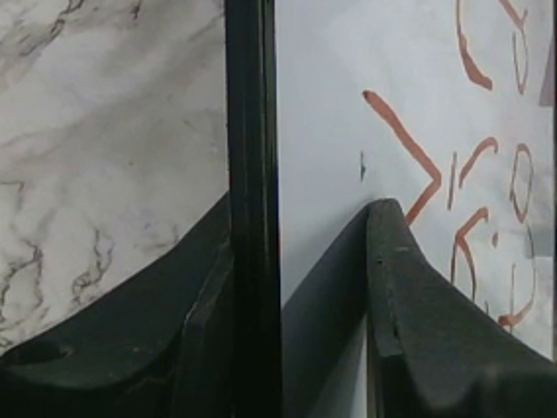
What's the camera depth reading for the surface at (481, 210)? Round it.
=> approximately 24 centimetres
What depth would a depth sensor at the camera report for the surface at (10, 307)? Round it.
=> approximately 31 centimetres
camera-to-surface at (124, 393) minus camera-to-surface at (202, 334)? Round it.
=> approximately -3 centimetres
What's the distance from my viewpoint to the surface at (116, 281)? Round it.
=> approximately 32 centimetres
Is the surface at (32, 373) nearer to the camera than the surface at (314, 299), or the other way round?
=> the surface at (32, 373)
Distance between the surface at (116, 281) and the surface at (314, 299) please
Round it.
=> approximately 21 centimetres
